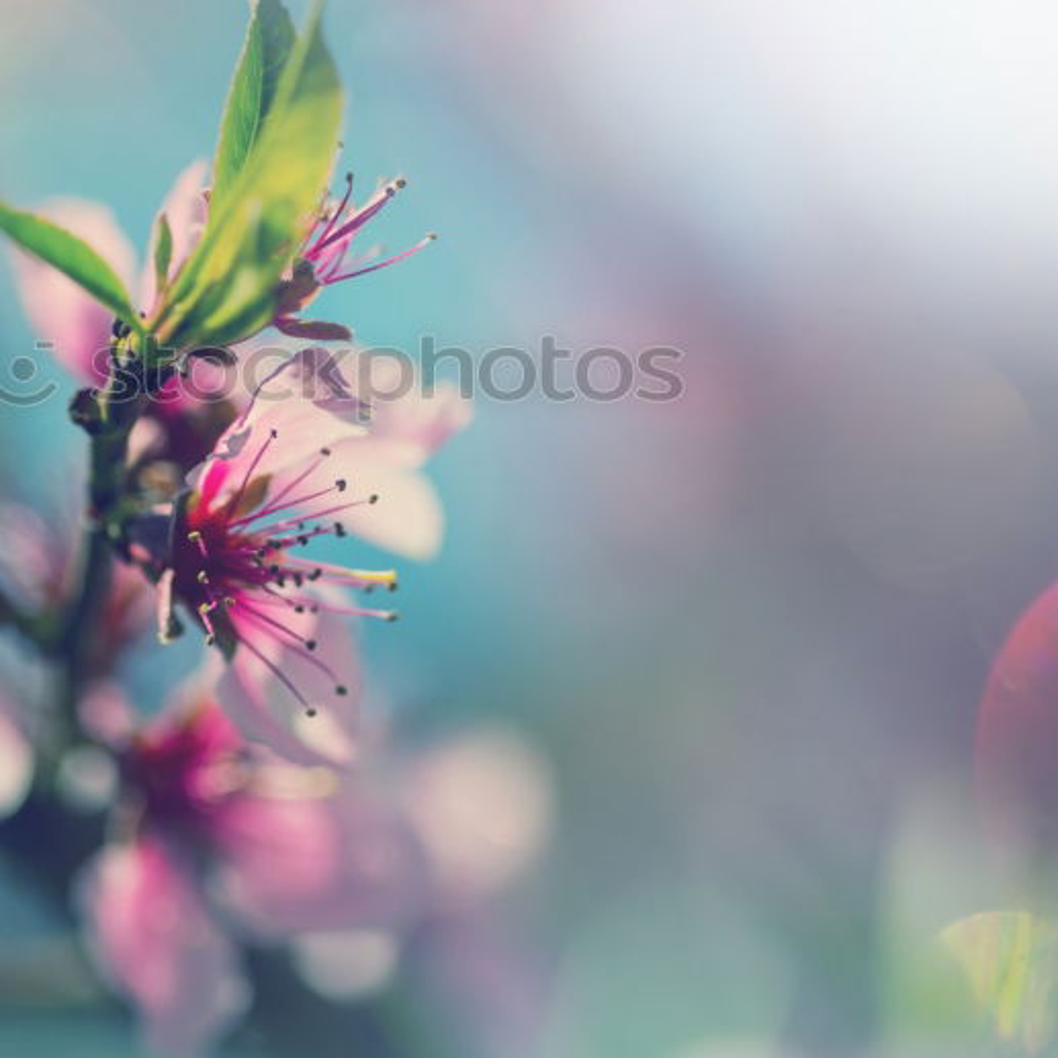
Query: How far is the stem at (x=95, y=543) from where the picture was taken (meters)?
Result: 0.082 m
